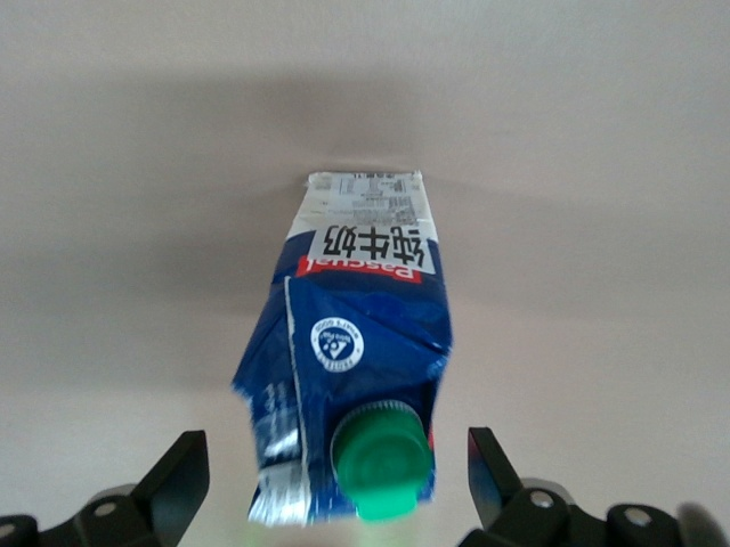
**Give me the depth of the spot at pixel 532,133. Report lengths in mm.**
278 millimeters, roughly.

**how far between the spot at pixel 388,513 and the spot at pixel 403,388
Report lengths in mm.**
approx 37 millimeters

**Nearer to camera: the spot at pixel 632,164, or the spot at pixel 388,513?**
The spot at pixel 388,513.

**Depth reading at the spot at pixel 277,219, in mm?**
308 millimeters, roughly.

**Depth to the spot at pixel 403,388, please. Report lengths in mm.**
Roughly 133 millimeters from the viewpoint.

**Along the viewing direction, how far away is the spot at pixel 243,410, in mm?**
The depth is 393 millimeters.

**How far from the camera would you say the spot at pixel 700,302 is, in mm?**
333 millimeters or so.

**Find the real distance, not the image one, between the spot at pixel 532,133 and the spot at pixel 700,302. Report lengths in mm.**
It's about 194 millimeters.

